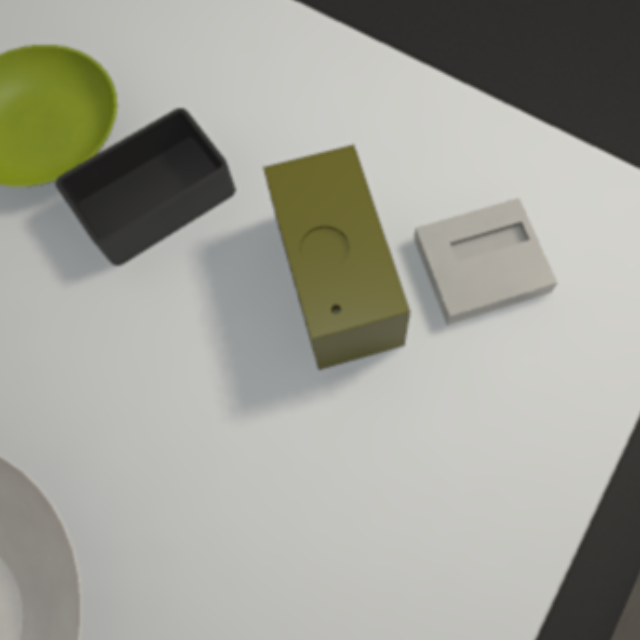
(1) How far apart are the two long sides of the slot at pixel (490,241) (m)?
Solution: 0.017
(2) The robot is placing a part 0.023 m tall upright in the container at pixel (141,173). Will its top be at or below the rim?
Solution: yes
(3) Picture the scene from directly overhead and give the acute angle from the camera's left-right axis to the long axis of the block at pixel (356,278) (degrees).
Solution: 75
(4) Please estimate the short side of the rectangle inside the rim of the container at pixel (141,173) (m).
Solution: 0.063
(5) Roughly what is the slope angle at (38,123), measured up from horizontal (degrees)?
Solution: 0
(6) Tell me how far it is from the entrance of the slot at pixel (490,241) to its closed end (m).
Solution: 0.008
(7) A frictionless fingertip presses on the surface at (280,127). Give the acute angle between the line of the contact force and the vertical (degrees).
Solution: 0
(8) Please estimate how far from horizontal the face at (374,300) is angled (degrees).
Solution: 0
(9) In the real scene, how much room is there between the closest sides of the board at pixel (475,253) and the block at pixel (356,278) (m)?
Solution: 0.034
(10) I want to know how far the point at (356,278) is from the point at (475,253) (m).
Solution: 0.121
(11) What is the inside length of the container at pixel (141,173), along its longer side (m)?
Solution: 0.108
